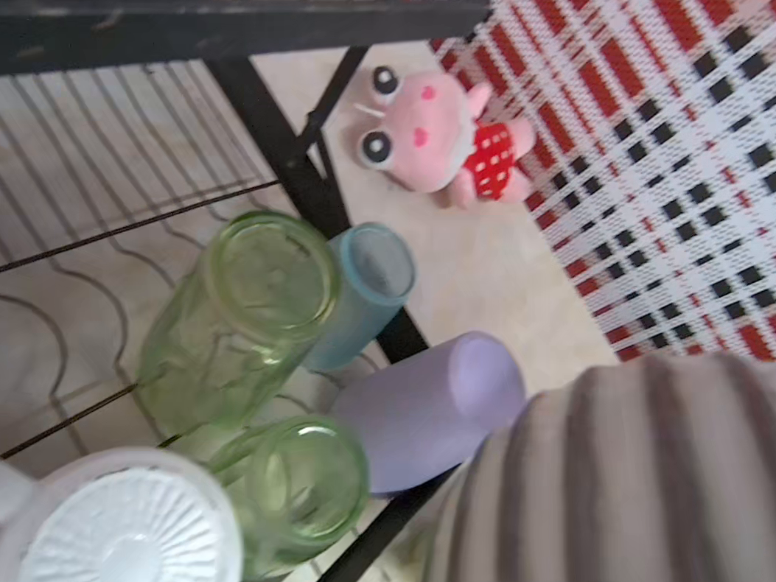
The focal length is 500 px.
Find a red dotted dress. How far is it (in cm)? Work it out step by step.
Position in the image: (490, 162)
Opposite edges: (477, 196), (504, 123)
Span in the image = sqrt((504 - 477)^2 + (196 - 123)^2) = 78 px
Actual span ≈ 8.2 cm
Depth = focal length * actual span / span in the image = 500 * 8.2 / 78 = 52.6 cm
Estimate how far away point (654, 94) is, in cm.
57.4
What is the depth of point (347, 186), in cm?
48.8
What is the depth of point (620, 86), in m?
0.593
